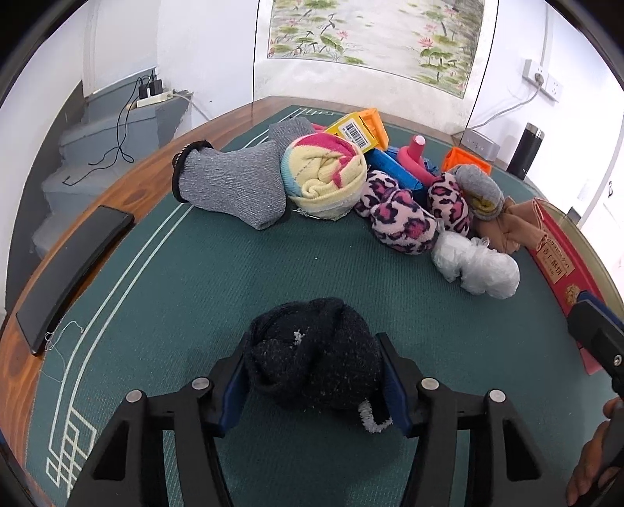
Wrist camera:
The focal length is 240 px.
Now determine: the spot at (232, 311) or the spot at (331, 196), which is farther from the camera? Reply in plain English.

The spot at (331, 196), by depth.

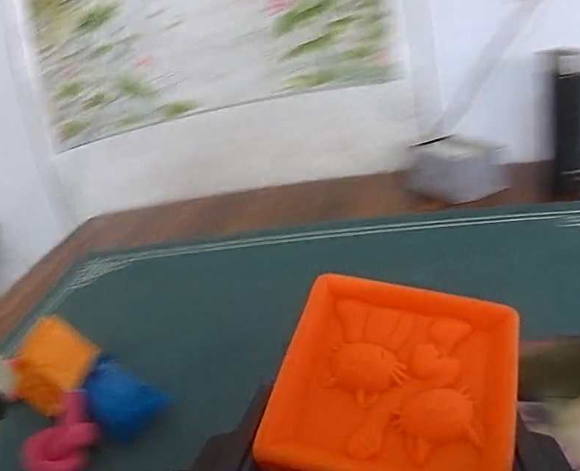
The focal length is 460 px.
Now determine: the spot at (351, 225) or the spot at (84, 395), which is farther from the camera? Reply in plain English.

The spot at (351, 225), by depth.

